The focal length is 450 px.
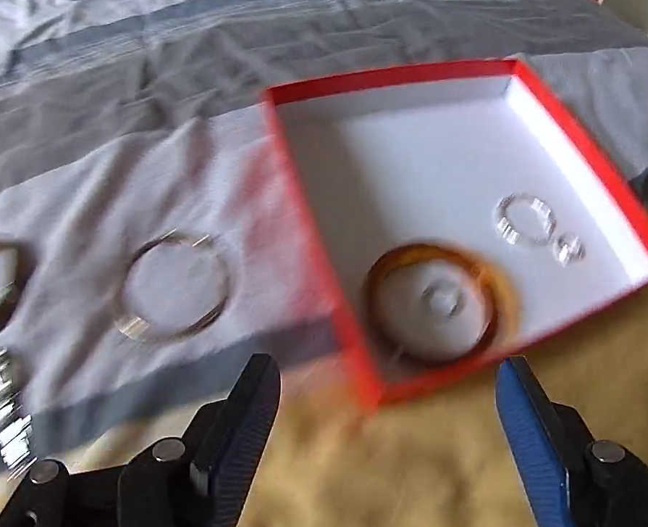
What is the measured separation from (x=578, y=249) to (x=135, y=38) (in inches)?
18.29

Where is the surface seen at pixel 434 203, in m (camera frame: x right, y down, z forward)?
(0.070, -0.038, 0.277)

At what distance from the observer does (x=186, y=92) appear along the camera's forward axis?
1.130 ft

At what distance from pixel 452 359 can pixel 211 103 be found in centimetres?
26.2

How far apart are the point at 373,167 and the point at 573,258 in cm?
14.6

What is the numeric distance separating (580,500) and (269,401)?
0.07 m

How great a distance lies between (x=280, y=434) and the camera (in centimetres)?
19.8

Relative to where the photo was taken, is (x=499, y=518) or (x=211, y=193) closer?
(x=499, y=518)

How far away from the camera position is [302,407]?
0.21 meters

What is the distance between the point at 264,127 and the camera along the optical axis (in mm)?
316

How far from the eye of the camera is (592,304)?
0.24 metres

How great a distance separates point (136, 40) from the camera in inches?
15.88

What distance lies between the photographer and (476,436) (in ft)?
0.66

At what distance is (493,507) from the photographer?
0.585 feet

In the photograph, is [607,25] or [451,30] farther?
[607,25]

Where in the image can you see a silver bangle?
(176,287)

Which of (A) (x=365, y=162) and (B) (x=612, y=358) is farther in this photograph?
(A) (x=365, y=162)

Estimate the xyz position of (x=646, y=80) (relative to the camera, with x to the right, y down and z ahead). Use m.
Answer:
(0.380, -0.220, 0.398)
